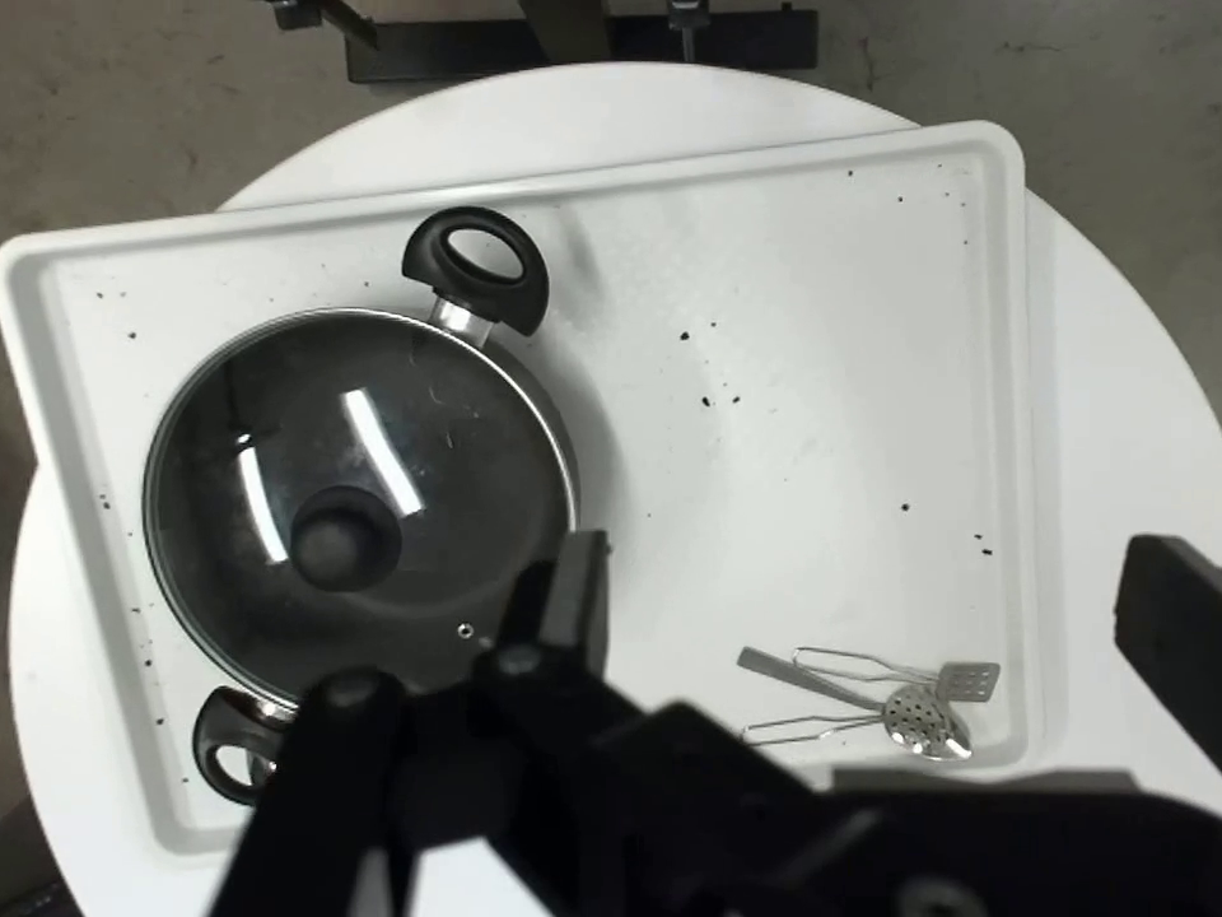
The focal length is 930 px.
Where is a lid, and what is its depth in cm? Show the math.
Pixel: (441, 470)
Edges: (149, 555), (556, 453)
Size in the image = sqrt((556 - 149)^2 + (555 - 453)^2) = 420 px
Real size: about 25.3 cm
Depth = focal length * real size / size in the image = 930 * 25.3 / 420 = 56.0 cm
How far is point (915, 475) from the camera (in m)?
0.625
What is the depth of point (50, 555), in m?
0.662
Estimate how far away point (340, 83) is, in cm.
126.6
